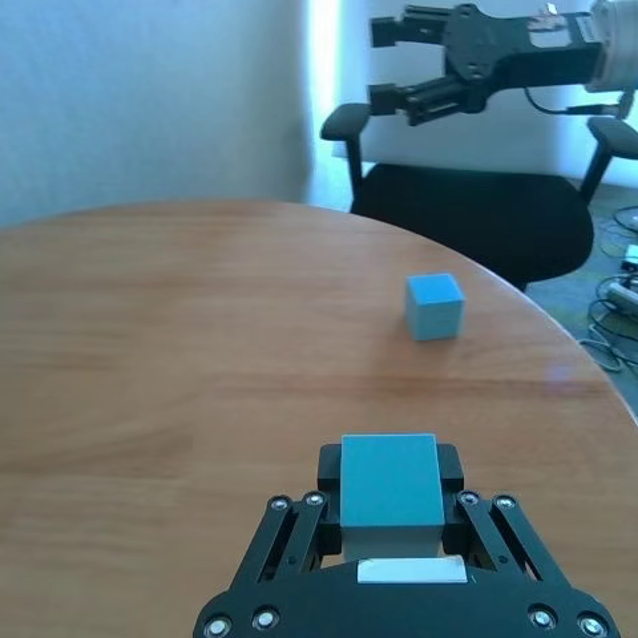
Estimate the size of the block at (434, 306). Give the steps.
Real size ~ 4.1 cm
Opposite edges: (434, 274), (434, 338)
Size in pixels = 338 - 274 = 64 px
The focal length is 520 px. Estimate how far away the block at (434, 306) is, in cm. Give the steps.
Distance = focal length * real size / size in pixels = 520 * 4.1 / 64 = 33.3 cm
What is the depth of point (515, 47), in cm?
34.1
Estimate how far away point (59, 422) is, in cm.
28.6
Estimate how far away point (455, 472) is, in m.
0.149
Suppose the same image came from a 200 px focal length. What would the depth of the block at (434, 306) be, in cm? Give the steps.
Distance = focal length * real size / size in pixels = 200 * 4.1 / 64 = 12.8 cm
